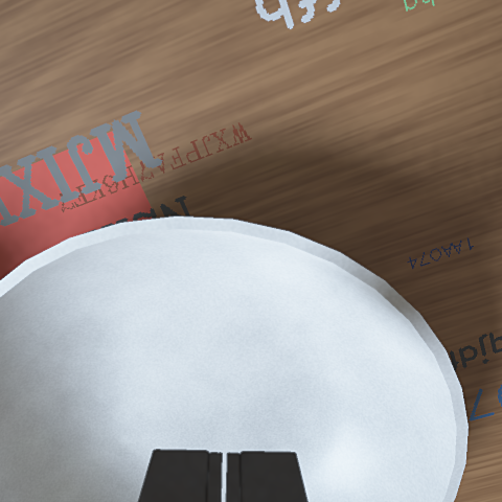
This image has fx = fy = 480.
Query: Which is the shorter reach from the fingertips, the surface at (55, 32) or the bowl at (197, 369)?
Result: the bowl
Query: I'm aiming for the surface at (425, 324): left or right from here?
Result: right
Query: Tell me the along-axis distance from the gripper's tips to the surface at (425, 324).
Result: about 3.7 cm
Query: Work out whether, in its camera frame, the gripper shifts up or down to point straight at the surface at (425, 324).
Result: up
